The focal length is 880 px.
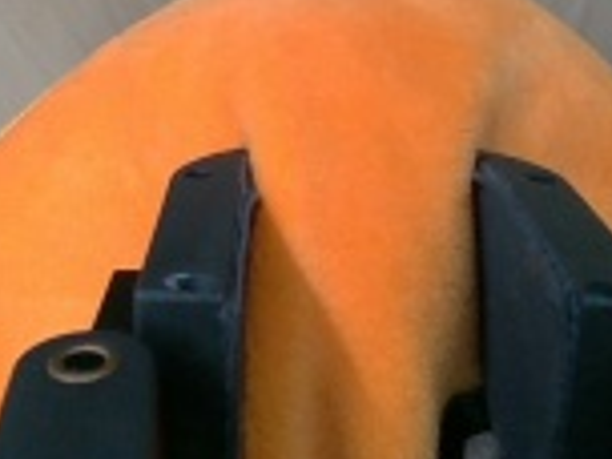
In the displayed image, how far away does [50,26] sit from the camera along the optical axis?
26.9 cm

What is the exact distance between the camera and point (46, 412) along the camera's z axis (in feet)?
0.210

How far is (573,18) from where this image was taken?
252mm

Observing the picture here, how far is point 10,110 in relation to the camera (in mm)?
260

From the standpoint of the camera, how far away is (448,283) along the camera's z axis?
0.315ft

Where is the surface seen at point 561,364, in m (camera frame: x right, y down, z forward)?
(0.021, 0.011, 0.074)

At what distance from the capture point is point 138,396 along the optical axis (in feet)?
0.216

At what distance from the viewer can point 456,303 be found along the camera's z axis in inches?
3.76

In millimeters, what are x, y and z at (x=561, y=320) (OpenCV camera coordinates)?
(21, 7, 74)

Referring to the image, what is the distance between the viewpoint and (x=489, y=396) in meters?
0.092

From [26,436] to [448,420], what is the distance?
47 millimetres

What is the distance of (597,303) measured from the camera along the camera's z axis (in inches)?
2.84

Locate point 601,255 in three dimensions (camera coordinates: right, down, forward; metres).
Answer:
(0.026, 0.002, 0.079)
